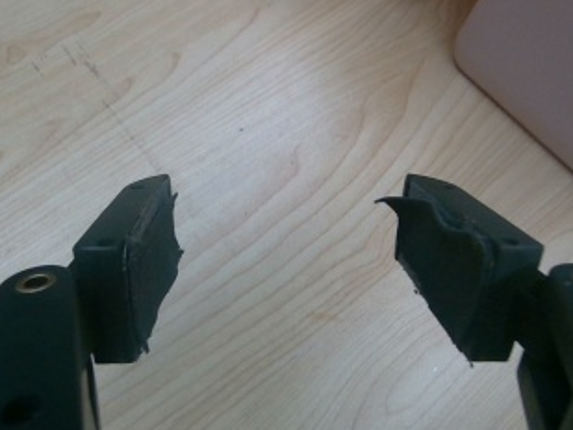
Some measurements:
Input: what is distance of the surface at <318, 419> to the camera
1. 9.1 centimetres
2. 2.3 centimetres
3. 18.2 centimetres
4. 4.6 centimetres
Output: 3. 18.2 centimetres
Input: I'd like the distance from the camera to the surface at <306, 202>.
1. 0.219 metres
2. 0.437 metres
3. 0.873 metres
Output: 1. 0.219 metres
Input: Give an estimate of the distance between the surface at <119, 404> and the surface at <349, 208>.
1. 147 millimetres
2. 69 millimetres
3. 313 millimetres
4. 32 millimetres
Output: 1. 147 millimetres
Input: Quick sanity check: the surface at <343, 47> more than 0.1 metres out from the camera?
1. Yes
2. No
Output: 1. Yes
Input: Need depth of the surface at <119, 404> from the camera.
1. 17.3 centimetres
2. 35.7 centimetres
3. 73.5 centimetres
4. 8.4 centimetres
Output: 1. 17.3 centimetres
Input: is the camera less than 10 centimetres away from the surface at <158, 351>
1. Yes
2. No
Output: 2. No
